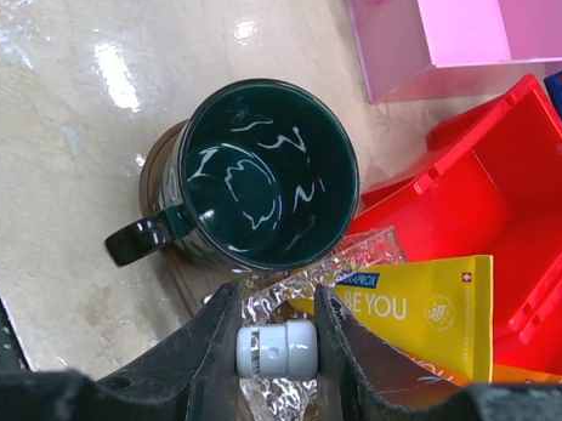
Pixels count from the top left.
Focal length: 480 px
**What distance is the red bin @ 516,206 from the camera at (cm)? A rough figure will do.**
41 centimetres

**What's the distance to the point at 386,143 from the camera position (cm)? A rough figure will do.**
38 centimetres

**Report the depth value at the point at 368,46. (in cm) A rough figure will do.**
37 centimetres

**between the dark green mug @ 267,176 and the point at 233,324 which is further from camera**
the dark green mug @ 267,176

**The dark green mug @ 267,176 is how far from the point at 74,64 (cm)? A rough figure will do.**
14 centimetres

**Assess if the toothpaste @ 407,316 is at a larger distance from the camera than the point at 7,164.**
no

